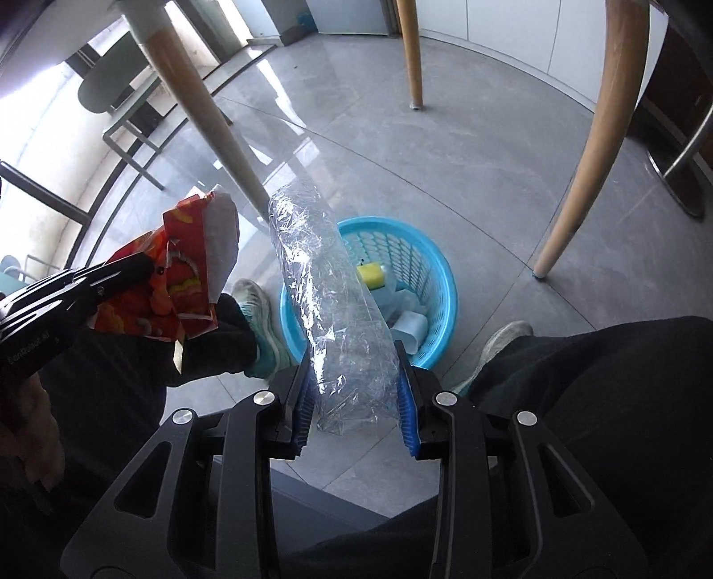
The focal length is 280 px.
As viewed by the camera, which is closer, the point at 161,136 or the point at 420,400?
the point at 420,400

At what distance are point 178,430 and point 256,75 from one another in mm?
1767

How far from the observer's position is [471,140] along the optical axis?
72.0 centimetres

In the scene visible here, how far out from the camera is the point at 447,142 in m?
0.736

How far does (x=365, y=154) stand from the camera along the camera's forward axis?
0.787 metres

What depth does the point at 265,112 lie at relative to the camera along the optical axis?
1.005 meters

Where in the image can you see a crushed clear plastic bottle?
(330, 290)

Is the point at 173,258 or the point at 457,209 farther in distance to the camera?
the point at 457,209

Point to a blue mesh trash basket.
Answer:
(439, 285)

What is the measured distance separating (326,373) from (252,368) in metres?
0.526

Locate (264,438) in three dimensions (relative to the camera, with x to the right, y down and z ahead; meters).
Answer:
(-0.028, 0.046, 0.070)

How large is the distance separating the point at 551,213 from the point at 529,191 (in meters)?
0.088

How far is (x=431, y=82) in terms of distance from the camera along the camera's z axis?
32.99 inches

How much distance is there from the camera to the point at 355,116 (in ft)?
2.803

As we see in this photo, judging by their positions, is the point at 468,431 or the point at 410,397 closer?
the point at 468,431

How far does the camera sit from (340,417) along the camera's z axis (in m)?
0.099

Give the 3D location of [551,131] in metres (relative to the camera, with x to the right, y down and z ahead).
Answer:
(0.681, -0.534, 0.667)

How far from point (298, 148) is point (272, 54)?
1.127 metres

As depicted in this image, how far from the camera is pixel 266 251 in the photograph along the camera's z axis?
2.493 ft
